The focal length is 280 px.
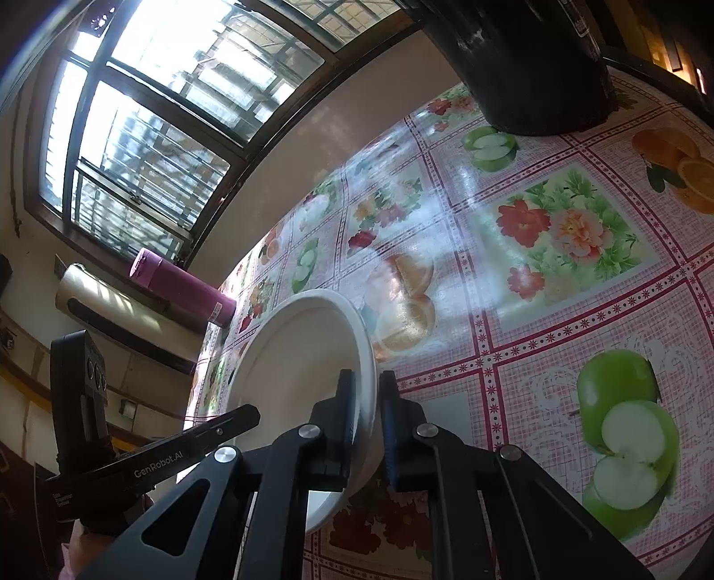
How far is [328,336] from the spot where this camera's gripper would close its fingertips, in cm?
5.7

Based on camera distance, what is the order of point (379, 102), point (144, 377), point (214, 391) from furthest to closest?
point (144, 377) > point (379, 102) > point (214, 391)

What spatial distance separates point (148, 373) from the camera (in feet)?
5.242

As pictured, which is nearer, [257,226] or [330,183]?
[330,183]

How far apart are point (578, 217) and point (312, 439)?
173mm

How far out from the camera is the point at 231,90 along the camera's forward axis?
0.805 metres

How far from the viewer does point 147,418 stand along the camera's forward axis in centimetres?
142.9

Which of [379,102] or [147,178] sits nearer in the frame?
[379,102]

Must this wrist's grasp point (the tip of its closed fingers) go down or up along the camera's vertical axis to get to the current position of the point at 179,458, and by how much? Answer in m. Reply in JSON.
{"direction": "down", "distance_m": 0.043}

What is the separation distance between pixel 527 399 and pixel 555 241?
8.8cm

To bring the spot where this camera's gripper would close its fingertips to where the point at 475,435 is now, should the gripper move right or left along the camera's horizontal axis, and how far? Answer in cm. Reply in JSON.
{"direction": "right", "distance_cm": 5.2}

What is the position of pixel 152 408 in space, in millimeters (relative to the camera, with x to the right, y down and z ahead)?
(-1571, 749, 1492)

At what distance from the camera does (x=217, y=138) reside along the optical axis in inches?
38.12

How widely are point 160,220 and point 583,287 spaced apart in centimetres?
182.4

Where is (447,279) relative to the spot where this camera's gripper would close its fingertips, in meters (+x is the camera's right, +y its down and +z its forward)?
(0.053, -0.054, 0.042)

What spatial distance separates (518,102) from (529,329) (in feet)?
0.589

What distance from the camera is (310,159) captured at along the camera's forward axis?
3.226 feet

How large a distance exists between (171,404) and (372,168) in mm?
2204

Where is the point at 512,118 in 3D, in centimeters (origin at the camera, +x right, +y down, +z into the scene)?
(12.5, -15.9, 16.6)

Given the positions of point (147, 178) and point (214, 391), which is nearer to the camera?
point (214, 391)

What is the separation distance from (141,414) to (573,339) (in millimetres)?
2301

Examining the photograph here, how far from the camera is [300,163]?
99.6 cm

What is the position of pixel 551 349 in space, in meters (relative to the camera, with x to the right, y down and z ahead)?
(0.088, 0.020, 0.106)

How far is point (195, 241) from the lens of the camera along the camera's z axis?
54.72 inches

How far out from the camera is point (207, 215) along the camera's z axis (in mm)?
1290

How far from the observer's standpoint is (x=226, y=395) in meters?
0.345

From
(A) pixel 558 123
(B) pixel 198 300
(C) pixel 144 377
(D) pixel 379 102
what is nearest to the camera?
(A) pixel 558 123
